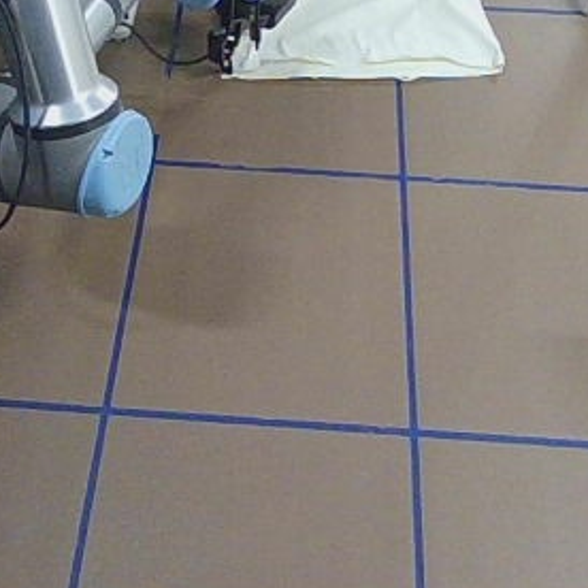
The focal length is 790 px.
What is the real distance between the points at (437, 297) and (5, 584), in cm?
65.8
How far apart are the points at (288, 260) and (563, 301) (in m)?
0.39
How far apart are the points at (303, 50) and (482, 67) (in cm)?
31.1
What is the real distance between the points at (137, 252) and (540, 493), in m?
0.62
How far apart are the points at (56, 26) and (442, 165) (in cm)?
70.9
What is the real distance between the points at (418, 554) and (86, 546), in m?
0.39
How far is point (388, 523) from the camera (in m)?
0.94
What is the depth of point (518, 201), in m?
1.21
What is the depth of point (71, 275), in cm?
113.2
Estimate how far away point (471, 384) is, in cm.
104.2
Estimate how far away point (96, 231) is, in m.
1.18
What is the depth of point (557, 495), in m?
0.96
